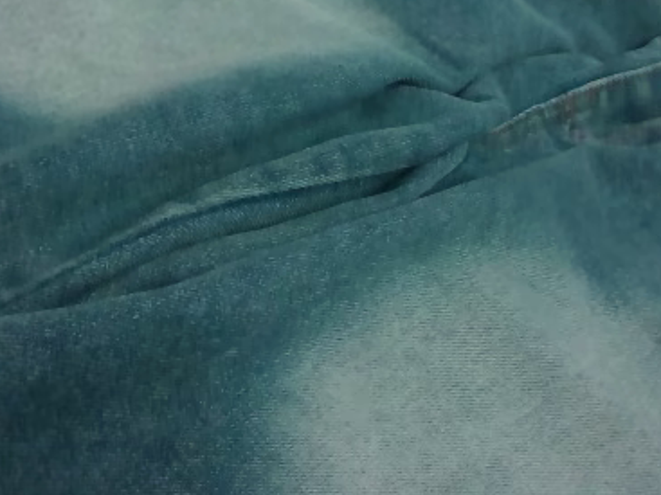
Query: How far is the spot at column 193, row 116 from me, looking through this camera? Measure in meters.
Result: Depth: 0.282 meters.
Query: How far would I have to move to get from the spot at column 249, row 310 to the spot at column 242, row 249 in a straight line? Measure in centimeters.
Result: 1.9 centimeters or so.
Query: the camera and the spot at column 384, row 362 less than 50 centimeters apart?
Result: Yes
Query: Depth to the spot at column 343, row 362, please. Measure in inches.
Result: Close to 10.4 inches.
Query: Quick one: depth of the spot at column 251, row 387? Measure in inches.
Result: The spot at column 251, row 387 sits about 9.6 inches away.
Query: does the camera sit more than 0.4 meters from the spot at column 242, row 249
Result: No
